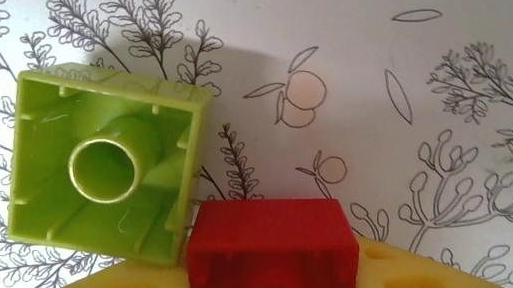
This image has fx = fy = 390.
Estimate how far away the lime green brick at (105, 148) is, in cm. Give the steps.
Actual span ≈ 3.7 cm
Edge pixels: (88, 251), (118, 72)
Apparent span = √((118 - 88)² + (251 - 72)²) = 181 px
Depth = focal length × actual span / apparent span = 390 × 3.7 / 181 = 8.0 cm
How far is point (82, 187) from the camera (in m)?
0.078
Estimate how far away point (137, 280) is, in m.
0.072
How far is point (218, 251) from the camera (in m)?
0.071
